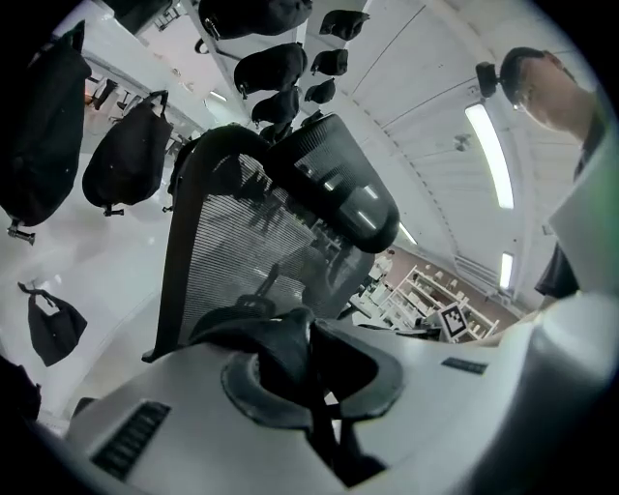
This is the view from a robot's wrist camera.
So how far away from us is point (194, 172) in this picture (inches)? 6.3
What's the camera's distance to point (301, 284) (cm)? 33.6
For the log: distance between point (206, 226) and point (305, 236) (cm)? 18.7
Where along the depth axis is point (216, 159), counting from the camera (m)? 0.170
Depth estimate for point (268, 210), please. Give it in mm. 248
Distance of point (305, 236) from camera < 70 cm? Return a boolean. True
